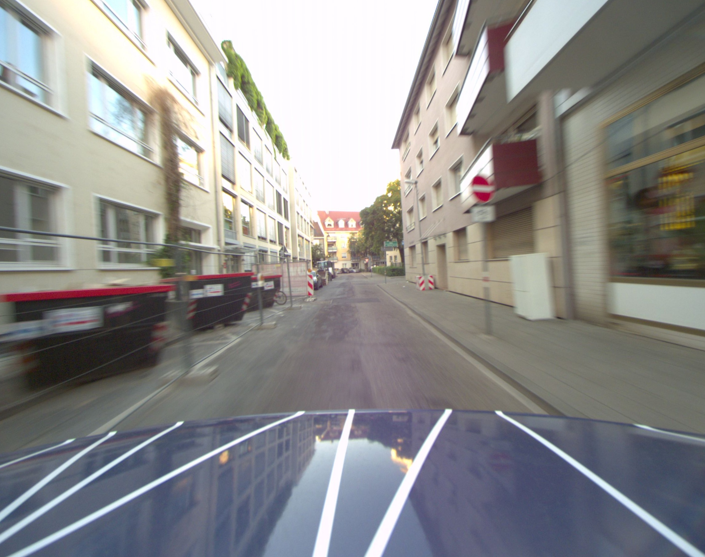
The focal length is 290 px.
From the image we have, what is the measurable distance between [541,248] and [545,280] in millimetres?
842

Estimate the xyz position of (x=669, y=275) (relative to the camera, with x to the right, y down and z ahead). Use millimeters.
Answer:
(5816, -67, 5252)

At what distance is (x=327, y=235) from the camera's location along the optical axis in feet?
258

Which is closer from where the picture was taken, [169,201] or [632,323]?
[632,323]

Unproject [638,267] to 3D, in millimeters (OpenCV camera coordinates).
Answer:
(4809, -191, 4819)

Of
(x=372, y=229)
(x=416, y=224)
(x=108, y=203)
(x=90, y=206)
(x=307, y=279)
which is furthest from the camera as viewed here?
(x=372, y=229)

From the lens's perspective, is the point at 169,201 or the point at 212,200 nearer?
the point at 169,201

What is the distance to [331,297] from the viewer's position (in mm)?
16011

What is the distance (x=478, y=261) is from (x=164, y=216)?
468 inches

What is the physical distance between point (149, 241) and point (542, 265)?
12675 millimetres

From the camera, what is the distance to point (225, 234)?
1643 cm

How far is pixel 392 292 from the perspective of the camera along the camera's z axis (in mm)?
17390

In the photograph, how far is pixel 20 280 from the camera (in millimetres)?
6181

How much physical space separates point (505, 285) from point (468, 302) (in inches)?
103

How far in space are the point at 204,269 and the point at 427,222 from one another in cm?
1229

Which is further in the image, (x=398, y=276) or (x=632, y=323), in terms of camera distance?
(x=398, y=276)

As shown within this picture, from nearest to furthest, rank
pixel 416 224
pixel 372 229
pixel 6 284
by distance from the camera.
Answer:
1. pixel 6 284
2. pixel 416 224
3. pixel 372 229

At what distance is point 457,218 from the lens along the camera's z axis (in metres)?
11.8

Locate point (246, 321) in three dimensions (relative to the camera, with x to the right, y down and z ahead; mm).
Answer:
(-3690, 1497, 9991)

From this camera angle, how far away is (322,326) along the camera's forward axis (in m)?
8.20

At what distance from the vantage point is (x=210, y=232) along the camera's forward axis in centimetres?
1447

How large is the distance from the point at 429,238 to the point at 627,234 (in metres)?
11.5

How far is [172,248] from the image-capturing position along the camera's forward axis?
10969 millimetres
